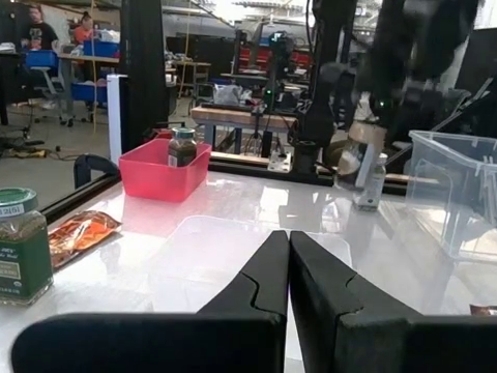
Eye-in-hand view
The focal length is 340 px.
**Looking at this frame, how far are the fingertips from the green-lidded jar at (10, 232), in centimetres? Round it.**
30 cm

**Along the direction of approach, how far does the green lid at (5, 202) lie ahead of the tips, in centimetres? Round it.**
17 cm

**Which side would I find the green lid at (5, 202) on relative to my fingers, left or right?**
Left

